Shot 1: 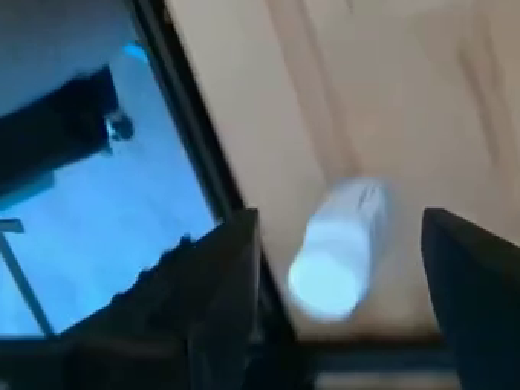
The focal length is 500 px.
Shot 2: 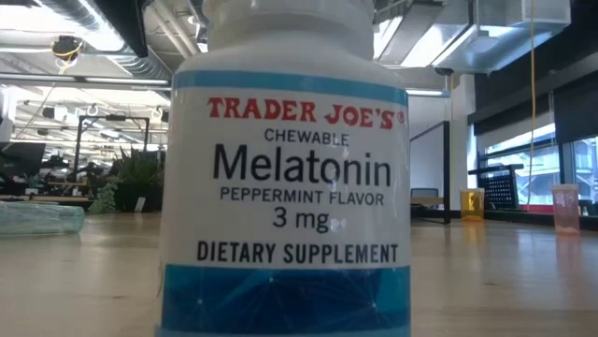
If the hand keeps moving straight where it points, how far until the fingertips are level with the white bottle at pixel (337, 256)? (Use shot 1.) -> 12.1 centimeters.
